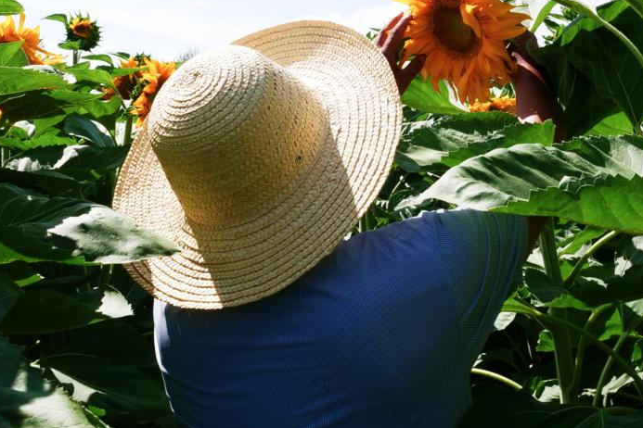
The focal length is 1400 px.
What depth would a depth sensor at the camera report for the green sunflower leaf seen at (592,188)? (in metres) Reply in plain English.
That's 1.28 m.
Now find how far the green sunflower leaf seen at (592,188) is from the straw hat seen at (260,161). (in metres) Reply in plain English.
Looks like 0.52 m.
Could you estimate how far the blue sleeveless top seen at (344,351) is from the camera? (in metres) Reply in plain English.
Close to 1.61 m.
Give the depth of the person seen at (296,268) relative to the camera. (in metres) Reply in plain English.
Somewhere near 1.63 m.
how far between the blue sleeveless top seen at (344,351) and the person seen at (296,268)
(in metres) Reply in plain English.
I get 0.11 m.
Can you tell how far the straw hat seen at (260,161) is from the camera? (in metres) Reply in plain English.
Looks like 1.67 m.
